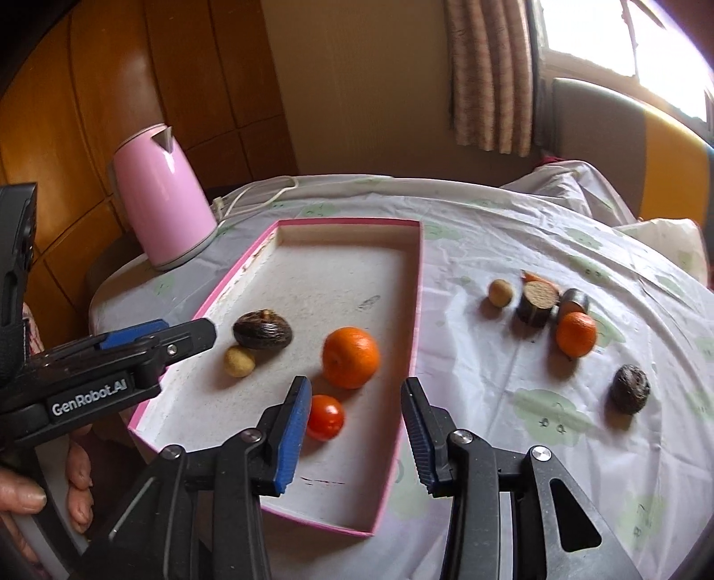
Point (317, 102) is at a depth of 123cm.
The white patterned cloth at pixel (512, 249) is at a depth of 29cm.
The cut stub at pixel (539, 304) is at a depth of 20cm.
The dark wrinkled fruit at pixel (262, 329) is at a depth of 20cm.
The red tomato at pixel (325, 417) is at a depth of 15cm.
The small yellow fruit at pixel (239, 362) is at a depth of 19cm.
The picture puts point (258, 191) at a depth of 56cm.
